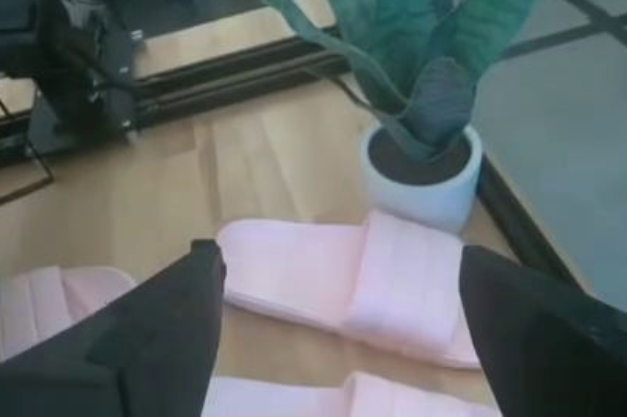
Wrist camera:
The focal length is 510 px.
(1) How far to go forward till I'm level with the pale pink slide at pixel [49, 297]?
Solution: 24.2 cm
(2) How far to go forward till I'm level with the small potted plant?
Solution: 26.0 cm
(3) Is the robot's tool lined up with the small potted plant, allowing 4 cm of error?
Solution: Nope
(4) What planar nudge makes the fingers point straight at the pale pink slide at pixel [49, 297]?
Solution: 20.0 cm left, 15.6 cm down
